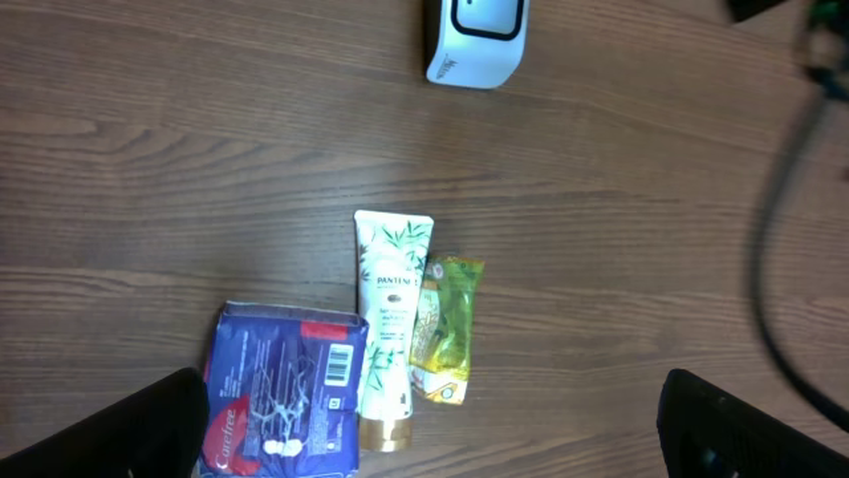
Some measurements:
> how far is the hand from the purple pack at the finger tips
27.1 cm
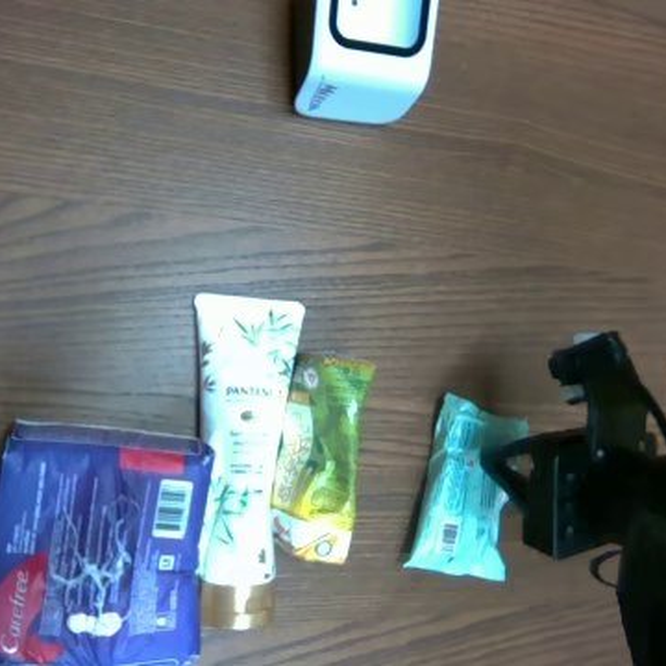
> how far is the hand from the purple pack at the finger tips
27.1 cm
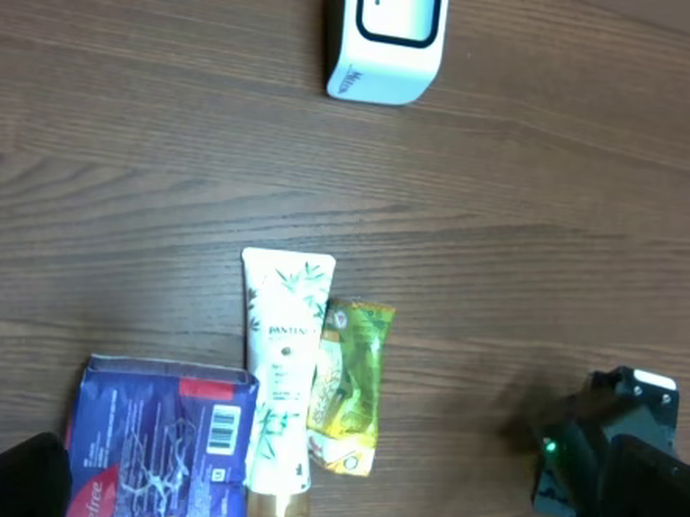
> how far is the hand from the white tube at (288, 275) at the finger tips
32.1 cm
